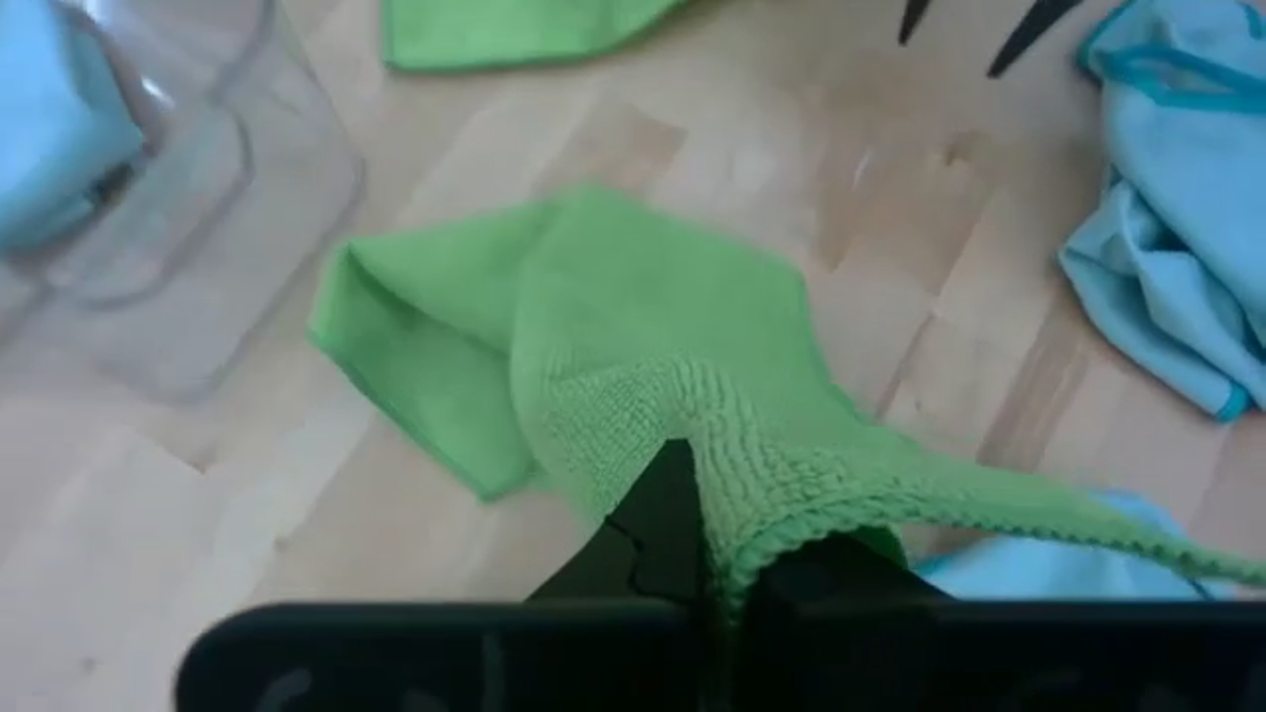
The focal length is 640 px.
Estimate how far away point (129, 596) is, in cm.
25.9
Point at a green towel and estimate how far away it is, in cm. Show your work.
Position in the image: (442, 32)
Endpoints: (382, 35), (632, 35)
Span in the image = 632 − 382 = 250 px
Real span ≈ 12.2 cm
Depth = focal length × real span ÷ span in the image = 640 × 12.2 ÷ 250 = 31.2 cm
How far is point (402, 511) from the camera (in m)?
0.269
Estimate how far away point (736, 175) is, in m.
0.306
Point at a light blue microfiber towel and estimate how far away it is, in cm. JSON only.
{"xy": [1162, 258], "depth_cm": 27.3}
